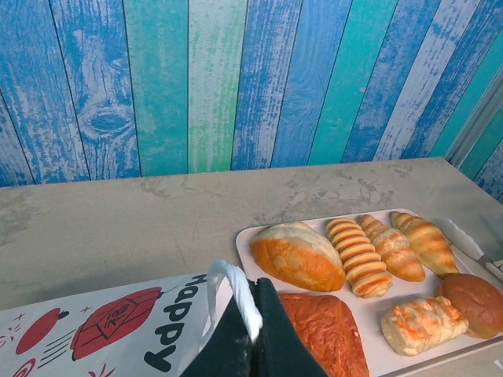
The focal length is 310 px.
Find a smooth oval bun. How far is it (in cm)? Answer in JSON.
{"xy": [291, 251], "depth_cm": 44.1}
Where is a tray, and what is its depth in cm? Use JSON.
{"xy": [387, 363], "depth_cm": 38.8}
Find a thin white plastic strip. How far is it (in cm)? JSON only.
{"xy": [240, 294], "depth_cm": 7.8}
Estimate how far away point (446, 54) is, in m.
0.660
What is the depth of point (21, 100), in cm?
48.3
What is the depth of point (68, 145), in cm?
54.9
